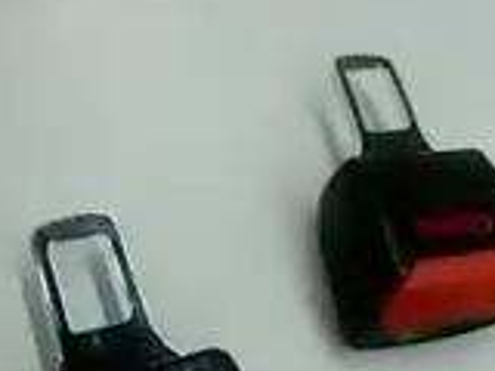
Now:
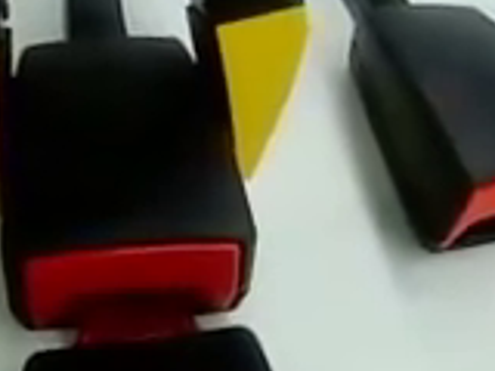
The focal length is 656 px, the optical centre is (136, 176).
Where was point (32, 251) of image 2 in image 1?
out of view
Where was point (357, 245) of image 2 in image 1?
out of view
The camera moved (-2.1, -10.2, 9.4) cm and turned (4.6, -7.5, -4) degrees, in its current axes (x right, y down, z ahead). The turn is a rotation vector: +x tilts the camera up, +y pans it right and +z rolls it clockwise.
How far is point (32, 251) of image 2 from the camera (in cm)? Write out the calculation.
Same point in image 1: out of view, so can't triangulate
Depth ≈ 12.5 cm
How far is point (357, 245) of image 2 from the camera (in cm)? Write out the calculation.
Same point in image 1: out of view, so can't triangulate
Depth ≈ 16.2 cm
